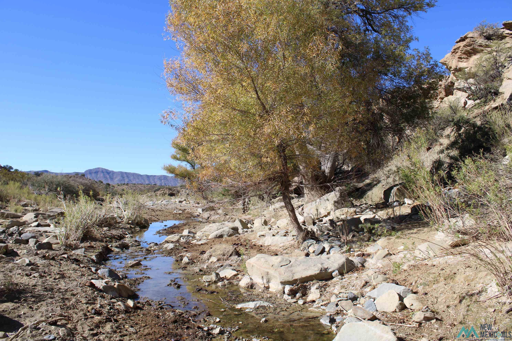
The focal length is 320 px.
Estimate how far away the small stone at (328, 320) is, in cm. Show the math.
Edges: (320, 320), (335, 320)
Physical size ≈ 21.1 cm
Apparent size = 335 − 320 = 15 px
Depth = focal length × physical size / apparent size = 320 × 21.1 / 15 = 450.1 cm
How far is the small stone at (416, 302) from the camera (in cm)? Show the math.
Edges: (407, 295), (421, 309)
Physical size ≈ 26.0 cm
Apparent size = √((421 − 407)² + (309 − 295)²) = 20 px
Depth = focal length × physical size / apparent size = 320 × 26.0 / 20 = 416.0 cm
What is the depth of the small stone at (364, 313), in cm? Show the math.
Edges: (349, 310), (376, 318)
Physical size ≈ 38.7 cm
Apparent size = √((376 − 349)² + (318 − 310)²) = 28 px
Depth = focal length × physical size / apparent size = 320 × 38.7 / 28 = 442.3 cm
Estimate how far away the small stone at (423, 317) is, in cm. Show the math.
Edges: (412, 317), (435, 317)
Physical size ≈ 28.2 cm
Apparent size = 435 − 412 = 23 px
Depth = focal length × physical size / apparent size = 320 × 28.2 / 23 = 392.3 cm
